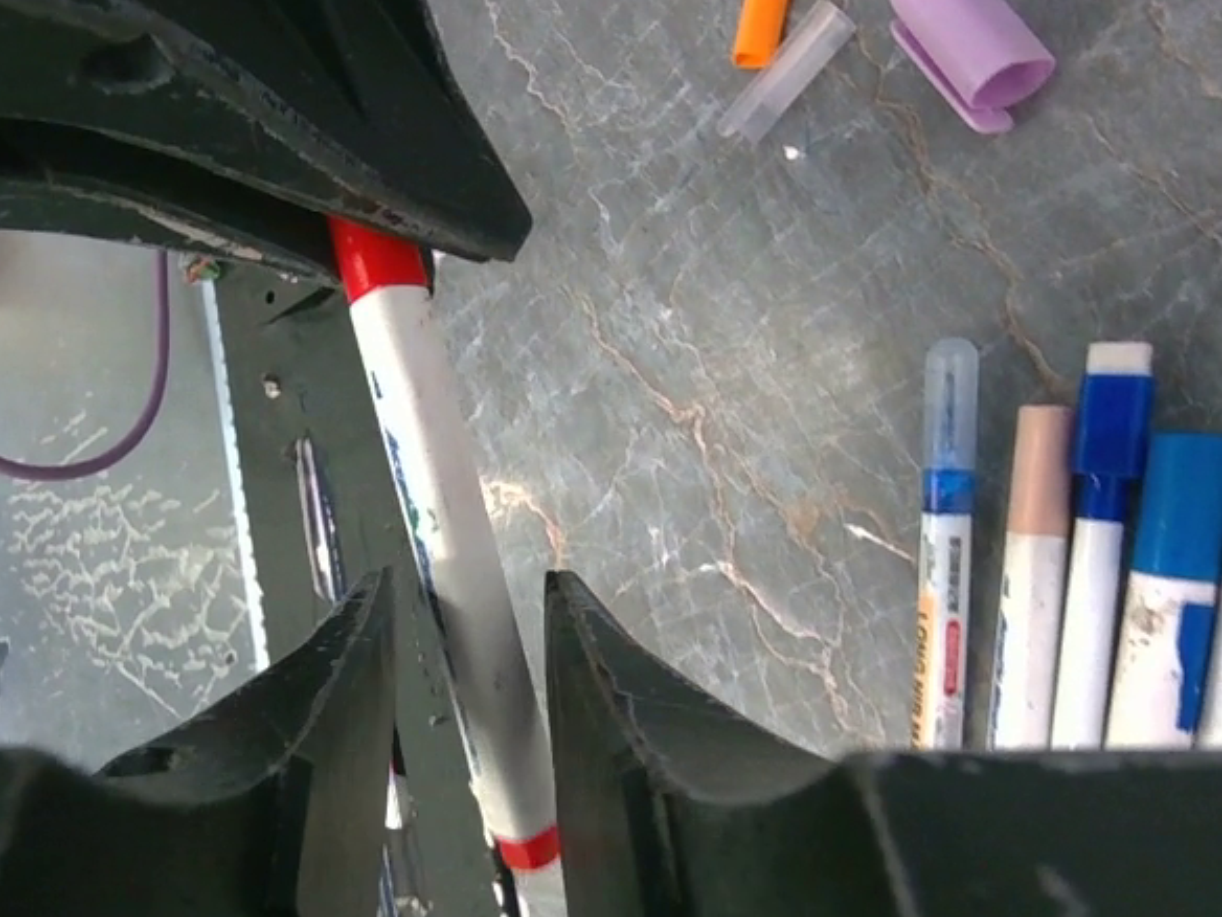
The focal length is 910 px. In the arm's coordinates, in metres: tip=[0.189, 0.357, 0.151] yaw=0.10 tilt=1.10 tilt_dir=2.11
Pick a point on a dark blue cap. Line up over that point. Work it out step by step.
Dark blue cap: at (1185, 509)
Where the gripper would land: (795, 566)
Gap right in the image ≈ 0.090 m
Gap up in the image ≈ 0.014 m
Image right, in the arm's axes = (cos(yaw), sin(yaw)) = (cos(0.10), sin(0.10)) = (0.995, 0.100)
Image up, in the arm's axes = (-sin(yaw), cos(yaw)) = (-0.100, 0.995)
Move = gap right × image right + gap up × image up = 0.090 × (0.995, 0.100) + 0.014 × (-0.100, 0.995) = (0.088, 0.023) m
New position = tip + move = (0.189, 0.357) + (0.088, 0.023) = (0.277, 0.380) m
Distance to move = √(0.088² + 0.023²) = 0.091 m
Lined up before moving (within 0.02 m)? 0.091 ≥ 0.02, so no
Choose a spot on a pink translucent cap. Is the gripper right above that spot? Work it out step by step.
Pink translucent cap: at (969, 42)
Where the gripper would land: (795, 566)
Gap right in the image ≈ 0.053 m
Gap up in the image ≈ 0.125 m
Image right, in the arm's axes = (cos(yaw), sin(yaw)) = (cos(0.10), sin(0.10)) = (0.995, 0.100)
Image up, in the arm's axes = (-sin(yaw), cos(yaw)) = (-0.100, 0.995)
Move = gap right × image right + gap up × image up = 0.053 × (0.995, 0.100) + 0.125 × (-0.100, 0.995) = (0.040, 0.130) m
New position = tip + move = (0.189, 0.357) + (0.040, 0.130) = (0.229, 0.487) m
Distance to move = √(0.040² + 0.130²) = 0.136 m
Lined up (within 0.02 m)? 0.136 ≥ 0.02, so no
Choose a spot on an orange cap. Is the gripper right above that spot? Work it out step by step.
Orange cap: at (764, 38)
Where the gripper would land: (795, 566)
Gap right in the image ≈ -0.004 m
Gap up in the image ≈ 0.153 m
Image right, in the arm's axes = (cos(yaw), sin(yaw)) = (cos(0.10), sin(0.10)) = (0.995, 0.100)
Image up, in the arm's axes = (-sin(yaw), cos(yaw)) = (-0.100, 0.995)
Move = gap right × image right + gap up × image up = -0.004 × (0.995, 0.100) + 0.153 × (-0.100, 0.995) = (-0.019, 0.152) m
New position = tip + move = (0.189, 0.357) + (-0.019, 0.152) = (0.170, 0.509) m
Distance to move = √((-0.019)² + 0.152²) = 0.153 m
Lined up (within 0.02 m)? 0.153 ≥ 0.02, so no
